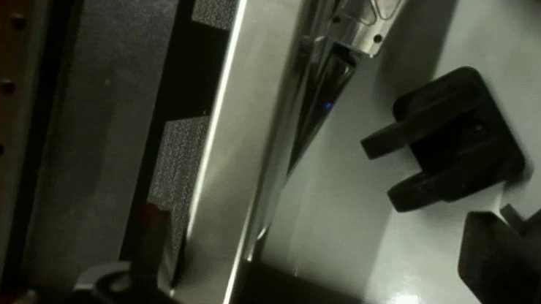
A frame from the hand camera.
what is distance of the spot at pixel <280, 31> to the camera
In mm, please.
The spot at pixel <280, 31> sits about 138 mm away.
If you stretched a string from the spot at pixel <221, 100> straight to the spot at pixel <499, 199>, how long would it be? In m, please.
Around 0.11 m.
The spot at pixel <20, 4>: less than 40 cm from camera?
Yes.
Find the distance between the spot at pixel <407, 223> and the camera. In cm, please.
20 cm.
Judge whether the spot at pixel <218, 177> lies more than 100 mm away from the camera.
Yes.
